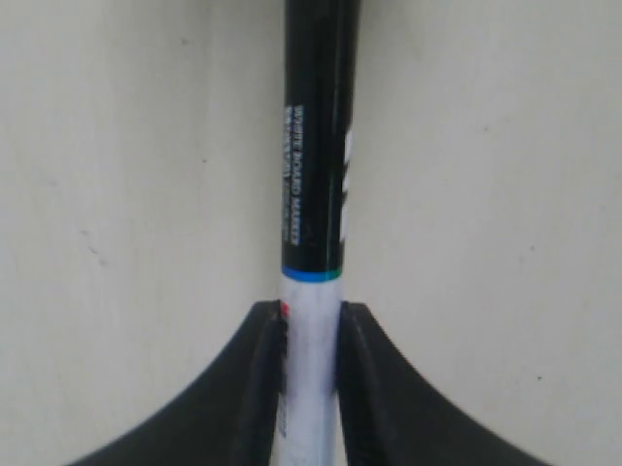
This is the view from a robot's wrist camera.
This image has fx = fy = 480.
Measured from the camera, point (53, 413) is 17.1 cm away.
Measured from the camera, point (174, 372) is 16.6 cm away.
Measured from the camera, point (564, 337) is 16.8 cm away.
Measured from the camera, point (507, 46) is 13.0 cm away.
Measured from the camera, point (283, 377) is 10.7 cm away.
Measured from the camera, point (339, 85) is 8.9 cm away.
